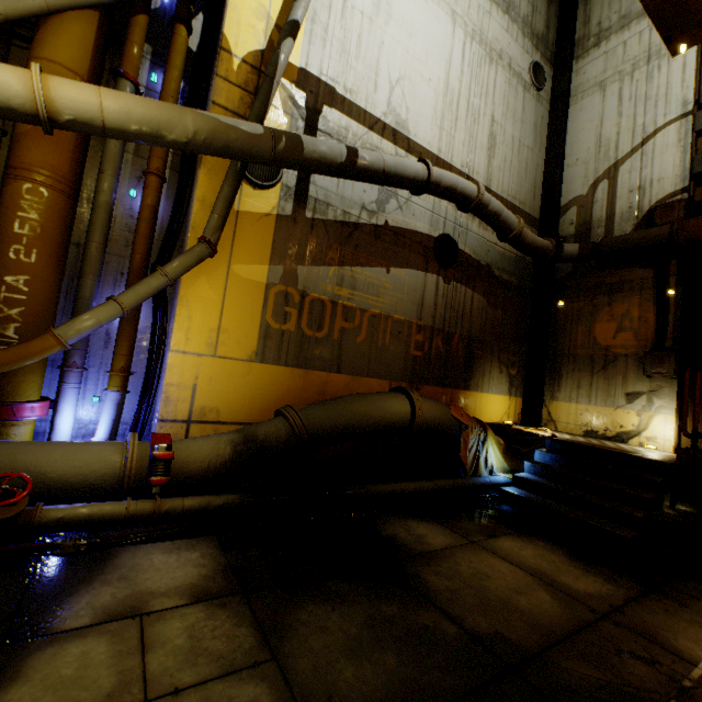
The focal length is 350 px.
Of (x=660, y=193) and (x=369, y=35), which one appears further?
(x=660, y=193)

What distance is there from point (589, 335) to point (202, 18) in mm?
10785

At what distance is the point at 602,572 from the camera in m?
4.20

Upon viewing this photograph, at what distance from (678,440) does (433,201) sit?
24.3ft

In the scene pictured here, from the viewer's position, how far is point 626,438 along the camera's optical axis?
27.1 ft

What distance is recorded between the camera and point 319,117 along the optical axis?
263 inches

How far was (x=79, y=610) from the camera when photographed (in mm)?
2537

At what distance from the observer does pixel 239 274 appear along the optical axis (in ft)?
19.3

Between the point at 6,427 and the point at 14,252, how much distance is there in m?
2.09

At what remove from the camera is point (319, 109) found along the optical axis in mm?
6676

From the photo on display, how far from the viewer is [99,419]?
5.23m

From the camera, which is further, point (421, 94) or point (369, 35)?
point (421, 94)

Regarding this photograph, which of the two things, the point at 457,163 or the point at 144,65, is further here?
the point at 457,163

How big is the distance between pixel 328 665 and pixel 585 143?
43.2 feet

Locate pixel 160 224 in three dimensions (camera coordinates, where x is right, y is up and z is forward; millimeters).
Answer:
(-3065, 2040, 5652)

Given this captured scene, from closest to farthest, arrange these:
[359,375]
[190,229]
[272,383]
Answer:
1. [190,229]
2. [272,383]
3. [359,375]

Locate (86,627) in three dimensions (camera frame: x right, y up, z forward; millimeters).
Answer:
(-1803, -1885, 2389)

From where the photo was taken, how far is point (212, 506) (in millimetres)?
4074

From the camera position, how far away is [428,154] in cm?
821

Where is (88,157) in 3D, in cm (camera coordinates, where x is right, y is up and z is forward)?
(-385, 284, 514)

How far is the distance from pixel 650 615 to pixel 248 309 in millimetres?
6246

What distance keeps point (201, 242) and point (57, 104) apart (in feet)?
6.59

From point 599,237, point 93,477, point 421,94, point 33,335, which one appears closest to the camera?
point 93,477
